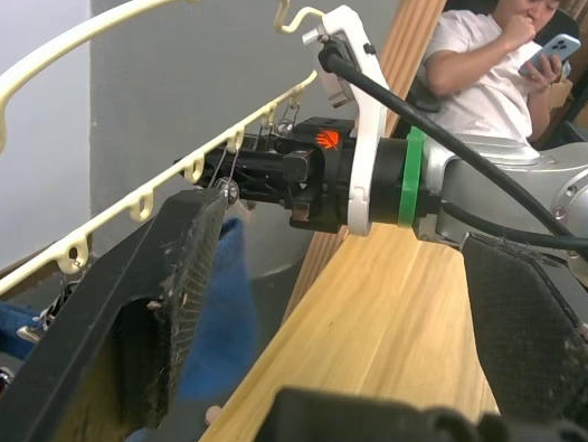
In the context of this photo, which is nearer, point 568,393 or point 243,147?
point 568,393

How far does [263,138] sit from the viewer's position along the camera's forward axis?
0.232m

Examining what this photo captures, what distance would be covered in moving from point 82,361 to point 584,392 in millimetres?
67

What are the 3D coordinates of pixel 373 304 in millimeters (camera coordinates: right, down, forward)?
(83, 87, 456)

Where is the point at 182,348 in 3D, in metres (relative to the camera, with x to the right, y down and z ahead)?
(-0.018, 0.020, 0.072)

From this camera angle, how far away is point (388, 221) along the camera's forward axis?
0.232 m

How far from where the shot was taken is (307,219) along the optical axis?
0.235m

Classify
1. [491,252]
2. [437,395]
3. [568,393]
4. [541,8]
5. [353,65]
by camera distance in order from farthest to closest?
[541,8] > [437,395] > [353,65] > [491,252] > [568,393]

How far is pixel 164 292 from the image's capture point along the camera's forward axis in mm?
63

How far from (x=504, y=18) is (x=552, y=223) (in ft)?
3.254

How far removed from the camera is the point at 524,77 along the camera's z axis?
99.6 centimetres

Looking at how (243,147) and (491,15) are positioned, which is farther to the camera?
(491,15)

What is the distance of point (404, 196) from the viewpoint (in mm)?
220

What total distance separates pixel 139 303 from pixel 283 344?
0.346m

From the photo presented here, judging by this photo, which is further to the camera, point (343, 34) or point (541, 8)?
point (541, 8)

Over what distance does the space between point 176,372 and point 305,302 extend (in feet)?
1.232

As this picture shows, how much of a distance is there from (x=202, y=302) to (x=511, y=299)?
5.7cm

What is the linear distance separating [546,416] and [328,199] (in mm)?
172

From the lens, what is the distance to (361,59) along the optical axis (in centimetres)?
20.4

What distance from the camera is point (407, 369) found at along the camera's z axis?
40.1cm

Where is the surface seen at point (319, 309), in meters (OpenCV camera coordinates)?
(0.025, 0.086, 0.434)

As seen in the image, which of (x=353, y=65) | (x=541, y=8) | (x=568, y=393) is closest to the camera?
(x=568, y=393)

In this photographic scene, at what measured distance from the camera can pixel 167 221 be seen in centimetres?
7.6
